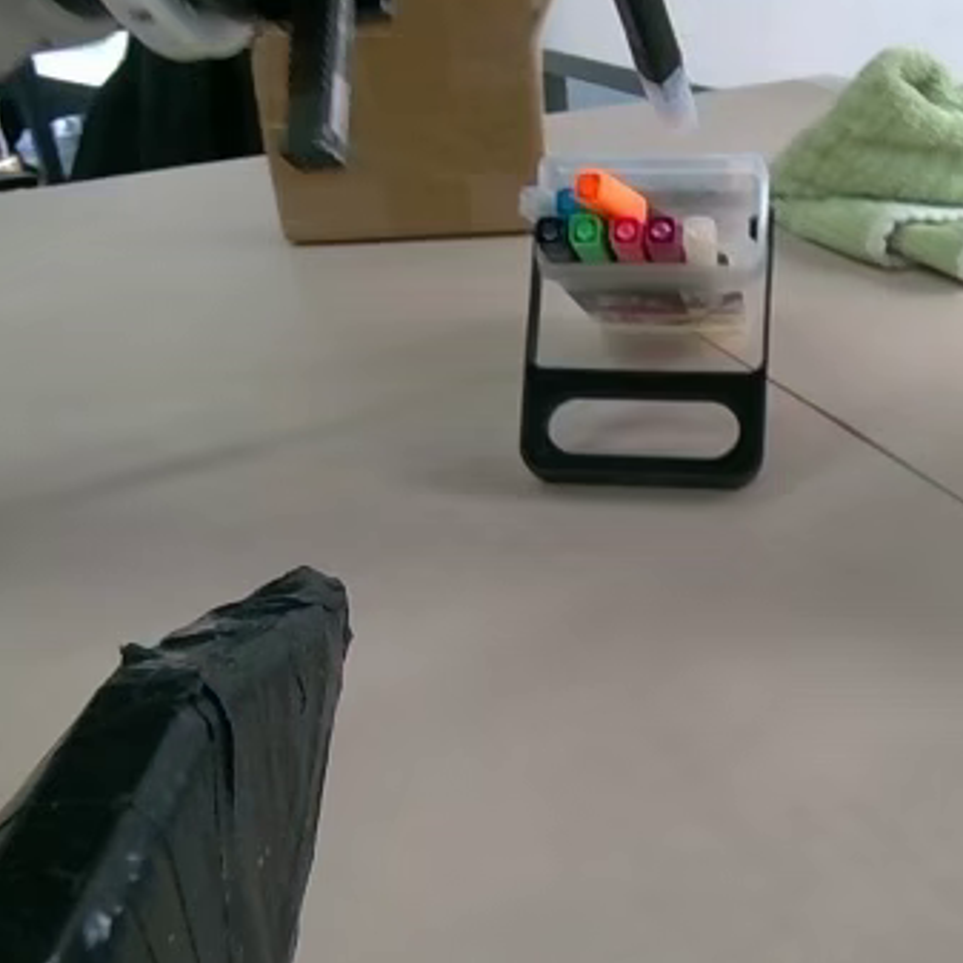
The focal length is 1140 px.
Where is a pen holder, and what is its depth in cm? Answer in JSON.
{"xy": [638, 338], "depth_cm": 39.7}
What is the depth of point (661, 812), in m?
0.234
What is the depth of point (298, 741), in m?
0.087
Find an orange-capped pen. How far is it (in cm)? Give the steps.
Location: (604, 195)
Edge pixels: (576, 180), (647, 216)
Size in pixels = √((647 - 576)² + (216 - 180)²) = 80 px
Real size ≈ 2.3 cm
Depth = focal length · real size / size in pixels = 1140 · 2.3 / 80 = 32.8 cm
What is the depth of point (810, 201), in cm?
53.6
